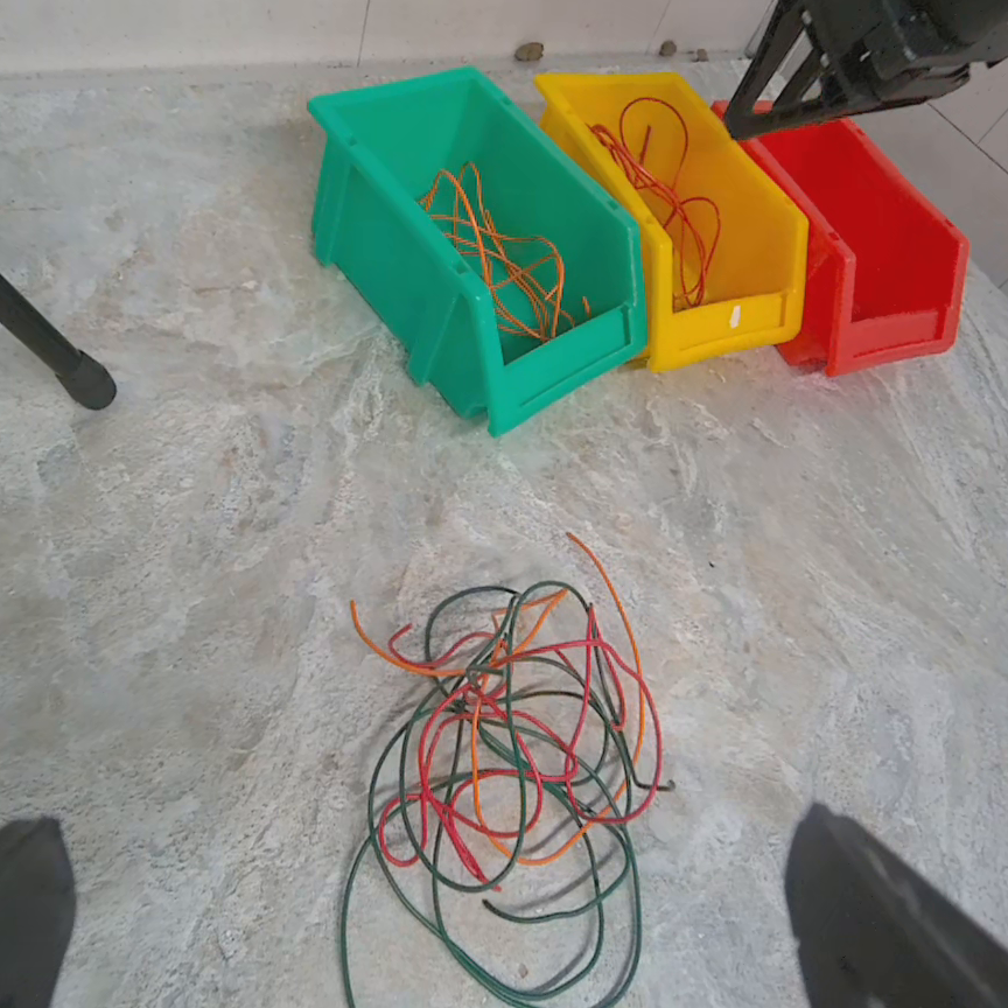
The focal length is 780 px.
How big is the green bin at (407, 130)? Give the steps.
Actual size ≈ 18.5 cm
Edges: (356, 90), (587, 381)
Apparent size = sqrt((587 - 356)^2 + (381 - 90)^2) = 372 px
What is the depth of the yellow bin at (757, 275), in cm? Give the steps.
Actual size ≈ 18.4 cm
Edges: (630, 74), (751, 346)
Apparent size = sqrt((751 - 630)^2 + (346 - 74)^2) = 298 px
Depth = focal length * actual size / apparent size = 780 * 18.4 / 298 = 48.2 cm
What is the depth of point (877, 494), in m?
0.458
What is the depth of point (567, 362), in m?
0.396
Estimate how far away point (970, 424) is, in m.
0.521
